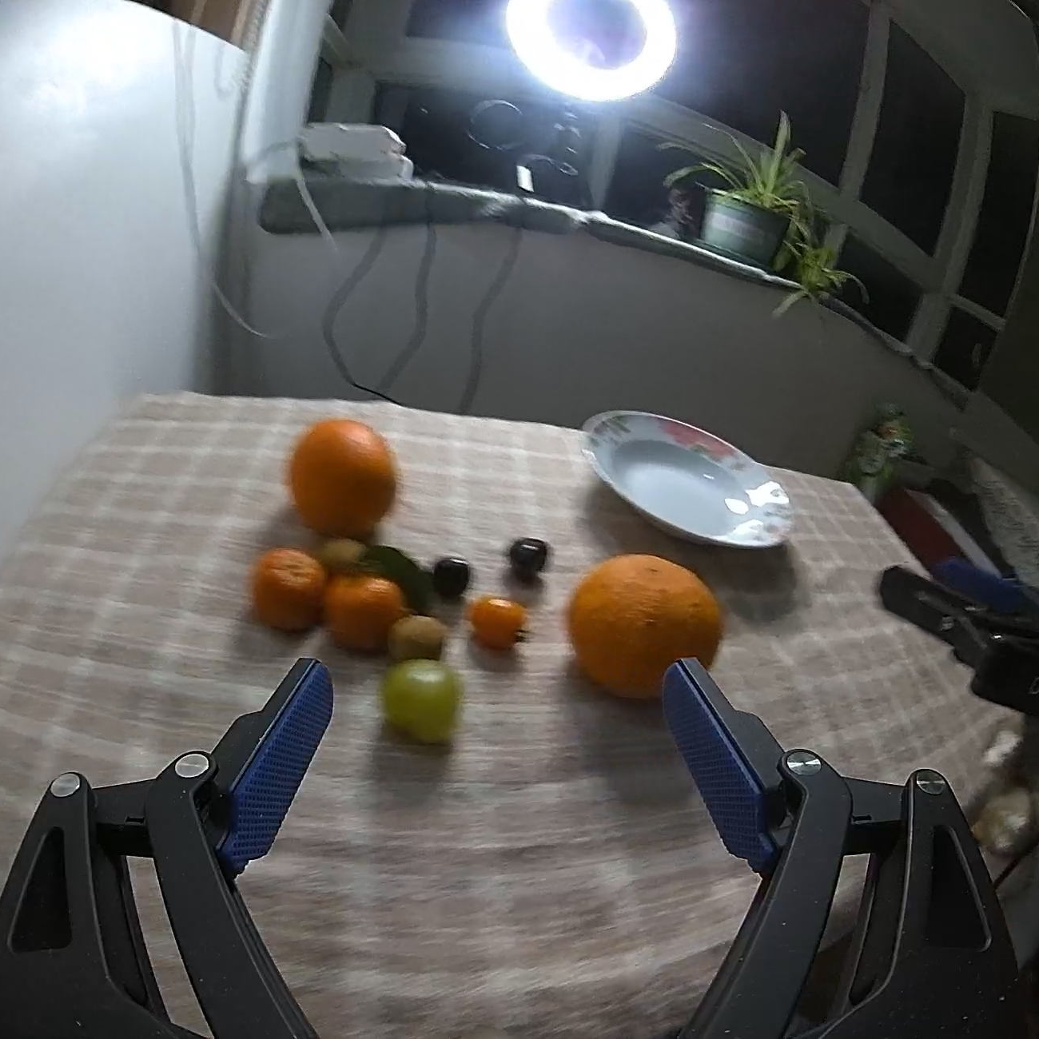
If motion from the small orange tomato seen at column 496, row 622's position to the potted plant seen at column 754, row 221's position continued one more equal step, would it end up to the left or right of the potted plant?
right
Which way do you tap the small orange tomato seen at column 496, row 622, right or left in this view, to close the gap between it and the potted plant?
right
If a lamp at the camera lit two equally pale objects, which would get less light, the small orange tomato seen at column 496, row 622 or the potted plant?
the potted plant
Measuring distance in pixels from the image's bottom edge, which of the potted plant or the small orange tomato seen at column 496, row 622 is closer?
the small orange tomato
